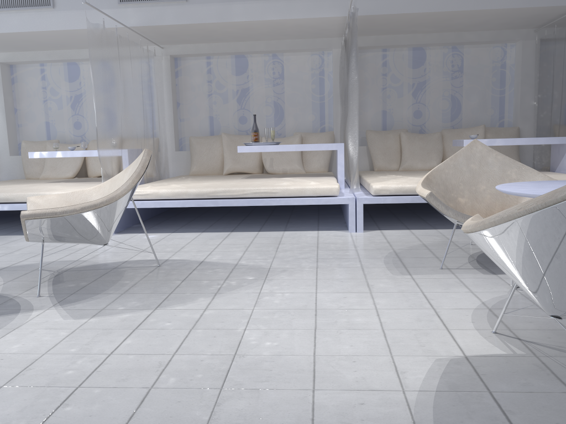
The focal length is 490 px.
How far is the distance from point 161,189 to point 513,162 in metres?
2.78

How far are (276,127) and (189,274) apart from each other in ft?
12.0

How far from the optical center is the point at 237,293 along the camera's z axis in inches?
99.9

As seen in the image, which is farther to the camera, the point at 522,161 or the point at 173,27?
the point at 522,161

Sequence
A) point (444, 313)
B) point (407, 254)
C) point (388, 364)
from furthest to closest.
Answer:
point (407, 254)
point (444, 313)
point (388, 364)

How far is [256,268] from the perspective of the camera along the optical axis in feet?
9.98

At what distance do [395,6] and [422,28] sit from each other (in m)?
0.82

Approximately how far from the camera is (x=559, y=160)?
16.1 ft

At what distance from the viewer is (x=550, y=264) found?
55.2 inches

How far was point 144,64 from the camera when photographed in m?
5.45

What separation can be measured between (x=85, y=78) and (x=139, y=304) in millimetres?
4885

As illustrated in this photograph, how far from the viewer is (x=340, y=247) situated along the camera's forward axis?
11.7 feet

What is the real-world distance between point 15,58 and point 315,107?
384 centimetres

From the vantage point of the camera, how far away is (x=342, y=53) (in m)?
5.50

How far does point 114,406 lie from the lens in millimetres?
1471

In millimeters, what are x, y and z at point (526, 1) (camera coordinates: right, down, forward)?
(2348, -2033, 4727)

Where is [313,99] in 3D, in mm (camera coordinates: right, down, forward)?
(387, -1425, 6181)

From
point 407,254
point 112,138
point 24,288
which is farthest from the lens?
point 112,138

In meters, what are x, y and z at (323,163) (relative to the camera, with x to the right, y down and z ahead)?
(0.48, -0.58, 5.93)

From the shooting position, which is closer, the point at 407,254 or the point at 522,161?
the point at 407,254

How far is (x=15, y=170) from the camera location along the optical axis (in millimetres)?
6402

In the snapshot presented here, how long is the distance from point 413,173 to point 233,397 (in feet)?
14.2

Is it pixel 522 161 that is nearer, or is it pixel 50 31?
pixel 50 31
